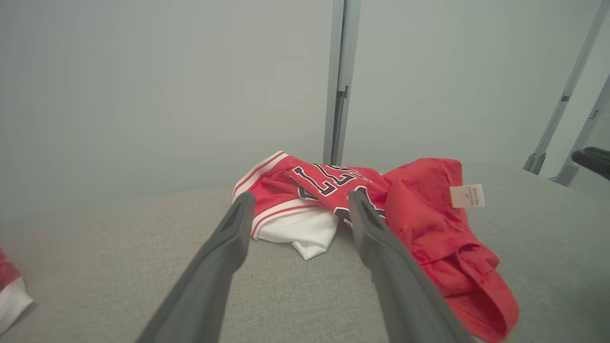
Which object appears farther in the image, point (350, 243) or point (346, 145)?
point (346, 145)

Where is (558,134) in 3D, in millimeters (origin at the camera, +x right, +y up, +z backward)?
(1052, 122, -909)

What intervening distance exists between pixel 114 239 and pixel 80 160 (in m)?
0.411

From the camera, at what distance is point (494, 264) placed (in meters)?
0.221

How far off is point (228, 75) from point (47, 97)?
37.7 centimetres

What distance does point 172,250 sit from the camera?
25.7cm

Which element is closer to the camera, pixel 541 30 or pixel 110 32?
pixel 110 32

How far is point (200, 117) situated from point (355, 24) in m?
0.468

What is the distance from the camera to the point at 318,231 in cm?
26.0

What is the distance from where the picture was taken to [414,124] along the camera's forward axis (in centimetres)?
77.2

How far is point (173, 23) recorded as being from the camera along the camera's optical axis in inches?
19.04

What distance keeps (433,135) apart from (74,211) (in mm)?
939

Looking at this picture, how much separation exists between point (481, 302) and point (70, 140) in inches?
30.47

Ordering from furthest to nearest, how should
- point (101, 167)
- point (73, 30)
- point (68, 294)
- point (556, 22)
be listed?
point (556, 22)
point (101, 167)
point (73, 30)
point (68, 294)

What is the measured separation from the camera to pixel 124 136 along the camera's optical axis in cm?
54.4

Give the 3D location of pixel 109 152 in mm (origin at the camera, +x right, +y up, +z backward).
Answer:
(-466, 27, -548)

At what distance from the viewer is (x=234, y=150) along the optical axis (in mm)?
643

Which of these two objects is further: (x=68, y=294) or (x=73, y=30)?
(x=73, y=30)

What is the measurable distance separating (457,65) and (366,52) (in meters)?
0.315

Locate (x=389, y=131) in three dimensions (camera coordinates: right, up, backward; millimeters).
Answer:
(281, 107, -763)

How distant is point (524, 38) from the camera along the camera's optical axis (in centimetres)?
72.3

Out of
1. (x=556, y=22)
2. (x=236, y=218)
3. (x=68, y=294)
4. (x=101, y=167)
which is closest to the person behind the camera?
(x=236, y=218)

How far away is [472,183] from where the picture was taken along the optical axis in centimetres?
42.9
